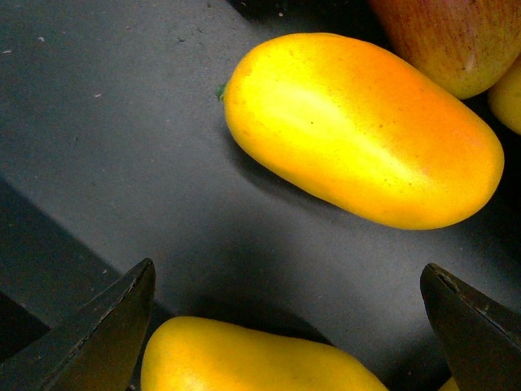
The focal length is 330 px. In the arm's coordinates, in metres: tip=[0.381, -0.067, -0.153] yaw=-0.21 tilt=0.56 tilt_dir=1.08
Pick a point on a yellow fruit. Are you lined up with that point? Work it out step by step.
Yellow fruit: pixel (331, 112)
Spot straight below the gripper: (255, 245)
Error right in the image ≈ 0.014 m
Error up in the image ≈ 0.052 m
Image right, in the arm's axes = (cos(yaw), sin(yaw)) = (cos(-0.21), sin(-0.21)) = (0.978, -0.208)
Image up, in the arm's axes = (-sin(yaw), cos(yaw)) = (0.208, 0.978)
Move = error right · image right + error up · image up = 0.014 · (0.978, -0.208) + 0.052 · (0.208, 0.978) = (0.025, 0.048) m
Target = tip + move = (0.381, -0.067) + (0.025, 0.048) = (0.406, -0.019) m
Length of the move = √(0.025² + 0.048²) = 0.054 m
Lined up (within 0.02 m)? 0.054 ≥ 0.02, so no
